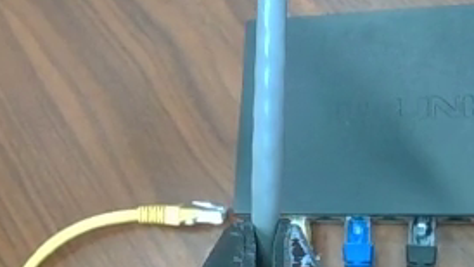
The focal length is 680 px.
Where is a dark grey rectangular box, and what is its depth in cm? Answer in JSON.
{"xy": [448, 113], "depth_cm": 30.3}
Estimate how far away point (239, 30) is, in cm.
37.3
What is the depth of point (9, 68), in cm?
41.0
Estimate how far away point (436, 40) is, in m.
0.314
